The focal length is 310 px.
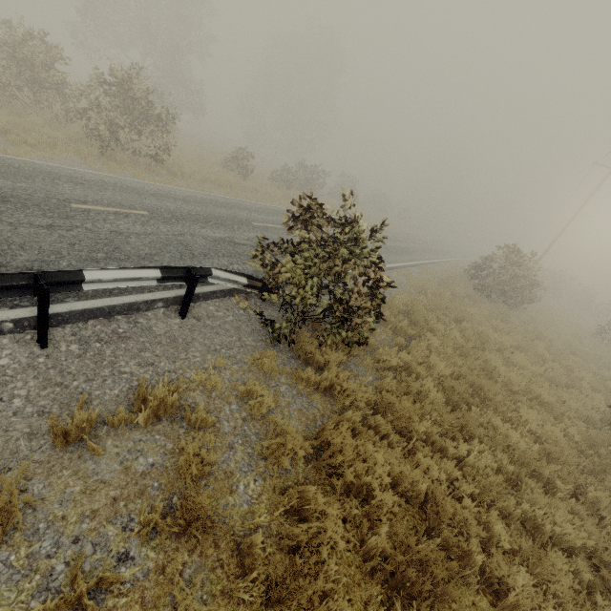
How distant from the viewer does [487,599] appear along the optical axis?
341cm

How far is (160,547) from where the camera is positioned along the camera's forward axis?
8.39 feet

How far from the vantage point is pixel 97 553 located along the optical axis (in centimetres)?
237

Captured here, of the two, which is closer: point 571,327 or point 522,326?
point 522,326

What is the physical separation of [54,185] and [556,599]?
11483 millimetres

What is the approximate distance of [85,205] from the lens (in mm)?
7094

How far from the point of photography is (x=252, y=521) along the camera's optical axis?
2.85 metres

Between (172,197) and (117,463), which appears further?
(172,197)

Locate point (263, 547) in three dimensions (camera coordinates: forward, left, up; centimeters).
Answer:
(294, 41, -233)

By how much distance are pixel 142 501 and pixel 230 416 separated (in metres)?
1.32

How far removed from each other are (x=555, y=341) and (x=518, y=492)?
40.8 ft

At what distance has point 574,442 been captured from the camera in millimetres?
6785

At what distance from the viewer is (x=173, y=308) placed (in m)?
5.41

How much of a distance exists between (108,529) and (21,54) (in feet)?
59.8

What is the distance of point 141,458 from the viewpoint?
3084mm

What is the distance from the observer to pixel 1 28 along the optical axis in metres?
15.1

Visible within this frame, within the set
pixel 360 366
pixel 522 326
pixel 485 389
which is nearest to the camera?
pixel 360 366

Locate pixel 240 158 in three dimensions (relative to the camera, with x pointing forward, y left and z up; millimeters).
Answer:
(21109, 4519, 10192)

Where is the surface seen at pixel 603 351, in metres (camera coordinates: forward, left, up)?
(17.56, -17.15, -2.66)

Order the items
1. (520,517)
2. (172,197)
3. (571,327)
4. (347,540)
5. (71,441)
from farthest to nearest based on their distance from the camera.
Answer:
1. (571,327)
2. (172,197)
3. (520,517)
4. (347,540)
5. (71,441)

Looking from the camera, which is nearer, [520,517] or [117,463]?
[117,463]

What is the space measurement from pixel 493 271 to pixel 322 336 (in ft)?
52.5

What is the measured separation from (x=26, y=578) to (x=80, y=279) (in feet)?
9.72
